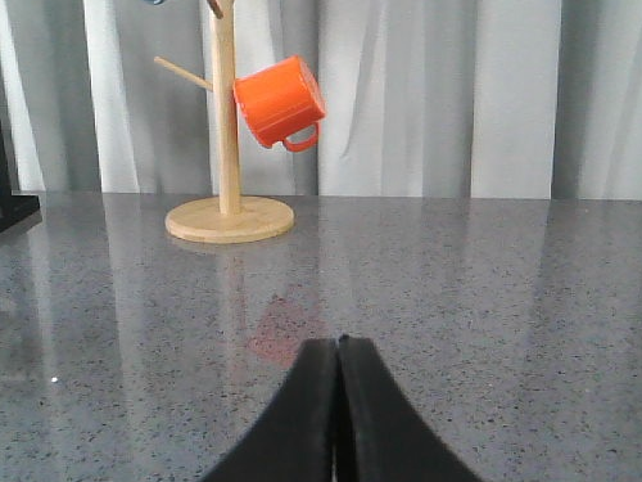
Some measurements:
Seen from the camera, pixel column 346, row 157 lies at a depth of 75.6 cm.
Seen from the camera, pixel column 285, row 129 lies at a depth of 61.0 cm.
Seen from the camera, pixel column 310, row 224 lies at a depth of 66.7 cm.
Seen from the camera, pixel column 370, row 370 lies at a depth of 9.9 cm.
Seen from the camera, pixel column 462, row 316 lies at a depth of 45.7 cm.
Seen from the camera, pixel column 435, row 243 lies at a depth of 60.8 cm.
